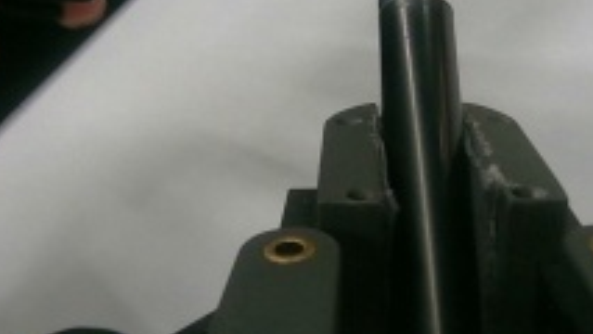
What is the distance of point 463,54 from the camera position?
0.679ft

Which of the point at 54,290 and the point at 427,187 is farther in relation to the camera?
the point at 54,290

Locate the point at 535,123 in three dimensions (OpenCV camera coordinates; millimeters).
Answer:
(69, -12, 167)

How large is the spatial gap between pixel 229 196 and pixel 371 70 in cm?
7.3

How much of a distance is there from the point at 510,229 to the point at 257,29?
0.887 feet

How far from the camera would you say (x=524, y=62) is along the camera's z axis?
7.33 inches

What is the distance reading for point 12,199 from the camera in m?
0.368

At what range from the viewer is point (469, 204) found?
0.084 m

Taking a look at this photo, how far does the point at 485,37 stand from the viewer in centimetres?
20.6

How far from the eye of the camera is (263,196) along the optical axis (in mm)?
224

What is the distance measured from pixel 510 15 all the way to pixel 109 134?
8.92 inches

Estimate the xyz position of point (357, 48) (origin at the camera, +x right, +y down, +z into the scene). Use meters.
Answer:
(0.026, -0.049, 0.252)

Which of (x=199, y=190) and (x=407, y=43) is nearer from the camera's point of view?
(x=407, y=43)

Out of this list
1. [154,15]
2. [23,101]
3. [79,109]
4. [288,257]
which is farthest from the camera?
[23,101]

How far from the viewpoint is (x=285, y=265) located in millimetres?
68

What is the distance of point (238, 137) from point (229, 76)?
0.055 m

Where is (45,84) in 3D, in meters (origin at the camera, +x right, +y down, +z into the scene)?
(-0.186, -0.062, 0.481)

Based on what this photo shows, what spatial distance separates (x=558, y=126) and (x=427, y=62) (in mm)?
93

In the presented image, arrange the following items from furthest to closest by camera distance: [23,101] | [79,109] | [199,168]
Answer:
[23,101] → [79,109] → [199,168]

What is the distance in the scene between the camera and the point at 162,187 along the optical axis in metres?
0.272

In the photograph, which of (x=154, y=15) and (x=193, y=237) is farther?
(x=154, y=15)

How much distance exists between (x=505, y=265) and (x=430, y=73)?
0.098ft

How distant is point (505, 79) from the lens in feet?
0.613
